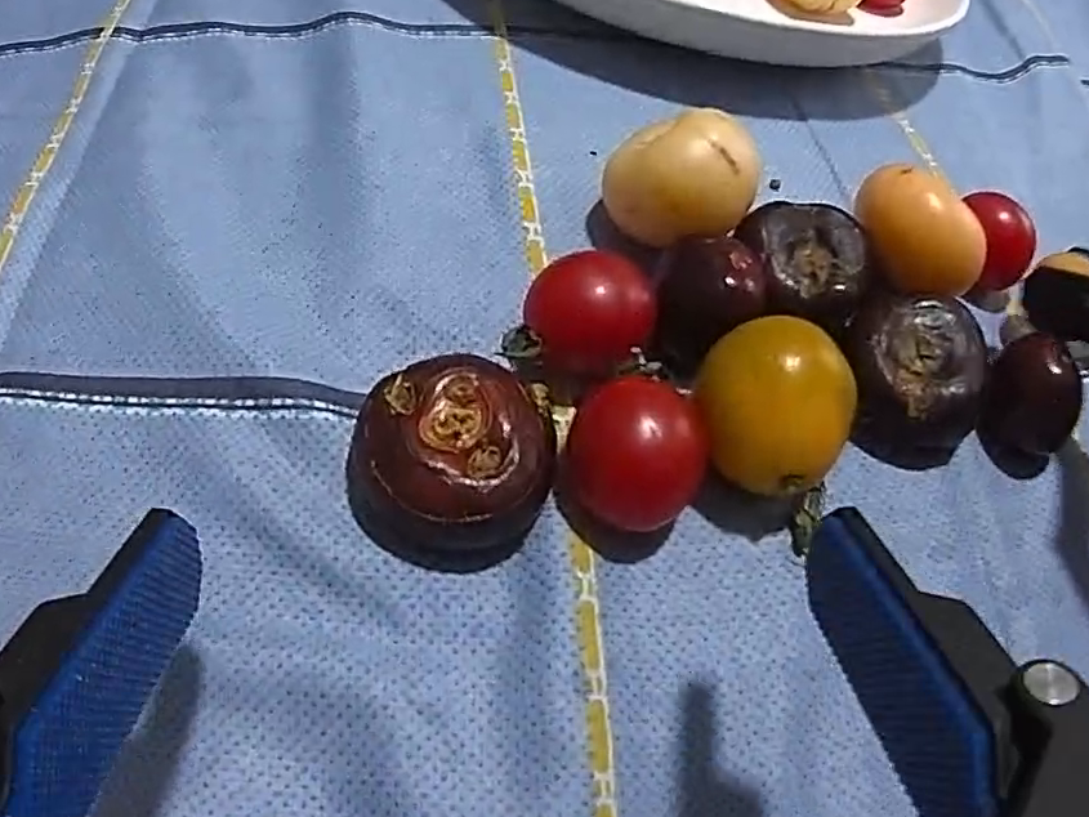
Query: In an upside-down mirrored copy of this picture, flipped only top to bottom, which half holds the yellow tomato at (773, 393): left or right?
Result: right
Query: Compared with panning right, does panning the camera left carry more or less chance of the dark purple fruit at (817, 254) blocking the middle of the view?
Result: less
Query: Cutting away the image from the bottom up, is the dark purple fruit at (817, 254) gone before the yellow tomato at (773, 393)?
Result: no
Query: Suppose someone rolled the red tomato at (638, 434) directly at the dark purple fruit at (817, 254). Would it head toward the left or right of the photo?
Result: right
